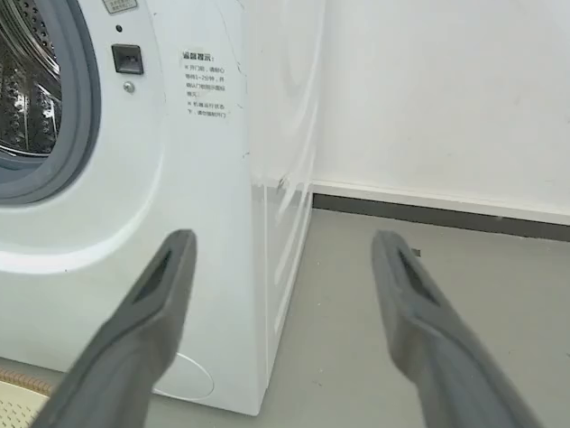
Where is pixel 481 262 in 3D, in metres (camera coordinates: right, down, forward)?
(0.378, 0.093, 0.864)

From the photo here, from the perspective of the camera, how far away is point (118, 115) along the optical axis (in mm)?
367

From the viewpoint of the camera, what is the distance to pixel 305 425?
60.0 centimetres

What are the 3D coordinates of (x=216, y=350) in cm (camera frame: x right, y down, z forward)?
(-8.0, 15.6, 50.4)

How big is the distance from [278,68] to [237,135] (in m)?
0.106

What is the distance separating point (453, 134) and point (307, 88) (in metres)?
0.340

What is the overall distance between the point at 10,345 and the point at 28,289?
16.2 cm

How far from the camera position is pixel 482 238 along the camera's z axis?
91.6 cm

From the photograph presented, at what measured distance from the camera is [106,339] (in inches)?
3.03

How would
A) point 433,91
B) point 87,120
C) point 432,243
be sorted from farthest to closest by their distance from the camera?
1. point 432,243
2. point 433,91
3. point 87,120

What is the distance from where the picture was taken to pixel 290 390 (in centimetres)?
64.2

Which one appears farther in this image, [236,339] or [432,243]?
[432,243]

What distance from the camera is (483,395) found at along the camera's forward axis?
6.9cm

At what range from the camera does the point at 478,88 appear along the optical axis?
771mm

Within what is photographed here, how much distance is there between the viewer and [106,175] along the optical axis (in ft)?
1.342

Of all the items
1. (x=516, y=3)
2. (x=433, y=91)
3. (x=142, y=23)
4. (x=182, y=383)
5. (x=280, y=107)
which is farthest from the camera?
(x=433, y=91)

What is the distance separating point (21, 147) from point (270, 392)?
47.2 centimetres

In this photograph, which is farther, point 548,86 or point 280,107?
point 548,86

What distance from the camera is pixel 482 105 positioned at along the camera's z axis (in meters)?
0.786

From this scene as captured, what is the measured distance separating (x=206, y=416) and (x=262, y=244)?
1.039 ft

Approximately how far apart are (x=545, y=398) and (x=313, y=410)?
33.8 cm

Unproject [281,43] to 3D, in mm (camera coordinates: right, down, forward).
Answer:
(-4, -155, 404)

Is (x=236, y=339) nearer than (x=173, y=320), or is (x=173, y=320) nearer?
(x=173, y=320)
